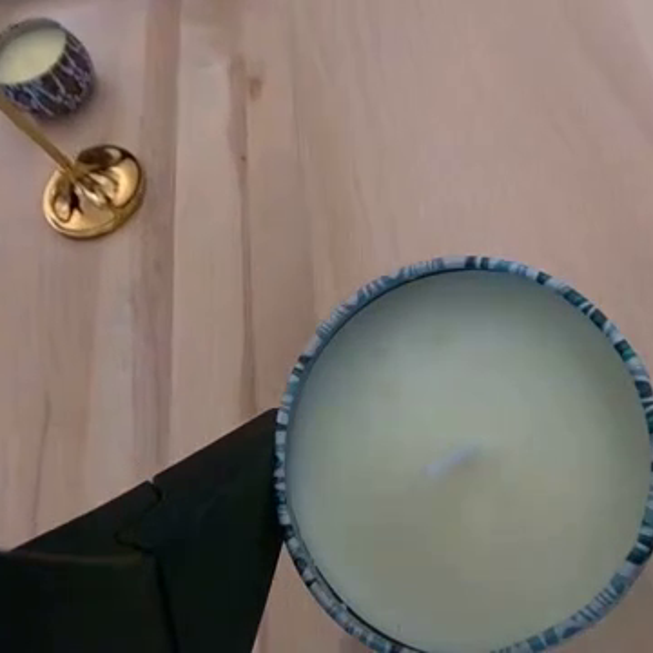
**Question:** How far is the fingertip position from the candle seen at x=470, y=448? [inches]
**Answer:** about 0.7 in

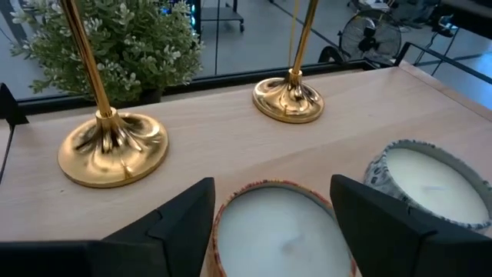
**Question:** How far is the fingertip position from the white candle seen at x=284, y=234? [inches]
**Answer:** about 0.9 in

